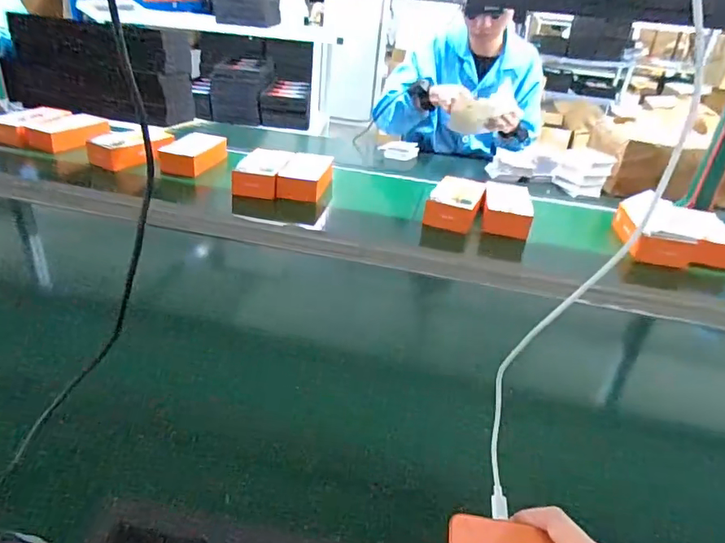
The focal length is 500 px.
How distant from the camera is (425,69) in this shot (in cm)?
151.7

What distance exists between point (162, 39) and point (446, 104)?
0.84 meters

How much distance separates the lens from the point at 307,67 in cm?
232.5

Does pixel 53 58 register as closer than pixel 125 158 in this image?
No

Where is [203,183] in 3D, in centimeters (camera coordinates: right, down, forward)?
(-38.9, -21.6, 119.3)

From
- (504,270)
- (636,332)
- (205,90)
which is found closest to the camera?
(504,270)

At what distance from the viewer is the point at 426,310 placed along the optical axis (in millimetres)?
1422

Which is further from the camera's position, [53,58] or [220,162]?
[53,58]

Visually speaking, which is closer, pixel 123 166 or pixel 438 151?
pixel 123 166

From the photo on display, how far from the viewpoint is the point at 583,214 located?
143.0 centimetres

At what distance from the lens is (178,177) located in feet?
3.81

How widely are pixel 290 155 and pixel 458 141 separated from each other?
0.60 meters

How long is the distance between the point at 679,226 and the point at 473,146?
2.191ft

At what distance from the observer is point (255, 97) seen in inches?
88.40

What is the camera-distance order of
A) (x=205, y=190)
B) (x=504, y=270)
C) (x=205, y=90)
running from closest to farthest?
(x=504, y=270)
(x=205, y=190)
(x=205, y=90)

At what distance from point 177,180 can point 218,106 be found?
45.69 inches

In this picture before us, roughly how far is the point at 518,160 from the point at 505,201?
0.34 metres

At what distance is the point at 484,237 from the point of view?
1.08m

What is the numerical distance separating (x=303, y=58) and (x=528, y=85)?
1233 millimetres

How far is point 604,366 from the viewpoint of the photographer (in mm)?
1468

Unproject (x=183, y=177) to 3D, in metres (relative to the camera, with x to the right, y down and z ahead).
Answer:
(-0.426, -0.225, 1.164)

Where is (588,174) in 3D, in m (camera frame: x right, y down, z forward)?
(0.580, -0.252, 1.285)

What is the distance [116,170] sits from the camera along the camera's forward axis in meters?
1.13
